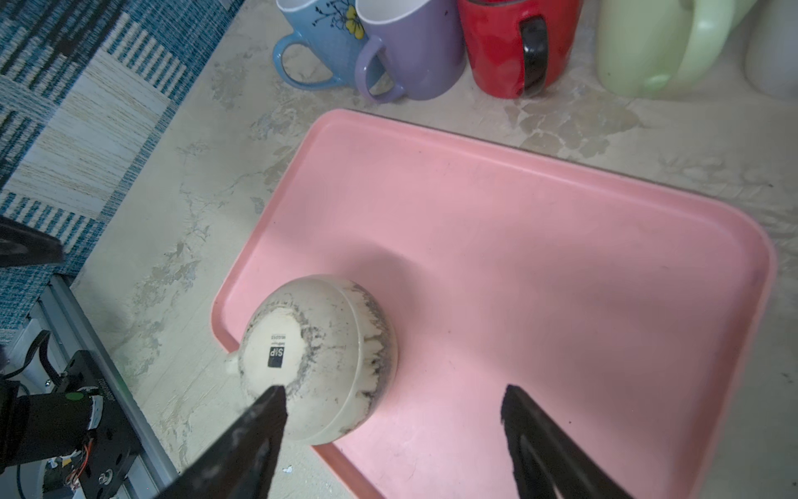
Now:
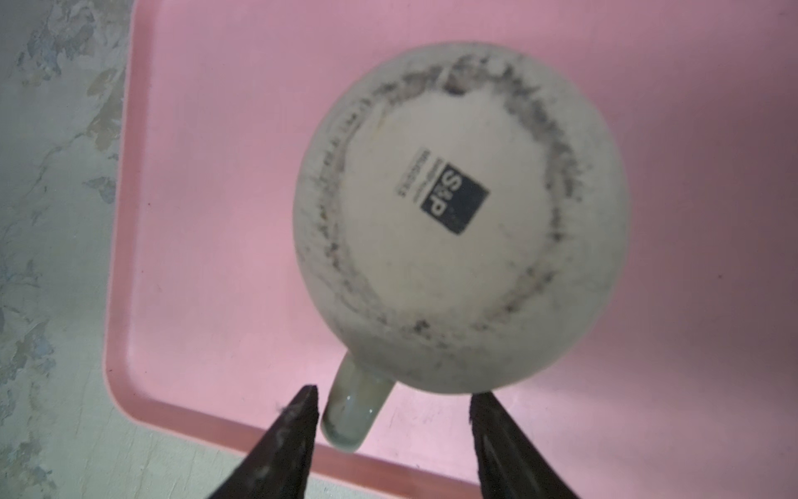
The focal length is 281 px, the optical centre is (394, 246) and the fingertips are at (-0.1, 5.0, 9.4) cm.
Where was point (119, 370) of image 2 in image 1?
[219, 305]
